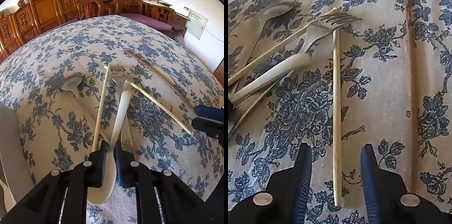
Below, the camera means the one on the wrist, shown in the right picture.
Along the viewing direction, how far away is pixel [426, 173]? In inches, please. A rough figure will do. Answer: 6 inches
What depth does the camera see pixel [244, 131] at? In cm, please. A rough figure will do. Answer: 19 centimeters
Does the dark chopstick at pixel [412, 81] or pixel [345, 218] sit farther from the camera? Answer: the dark chopstick at pixel [412, 81]
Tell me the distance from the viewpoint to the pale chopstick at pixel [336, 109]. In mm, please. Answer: 182 millimeters
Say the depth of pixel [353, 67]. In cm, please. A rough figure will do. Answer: 20 centimeters
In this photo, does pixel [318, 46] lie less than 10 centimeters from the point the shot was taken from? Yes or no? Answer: no
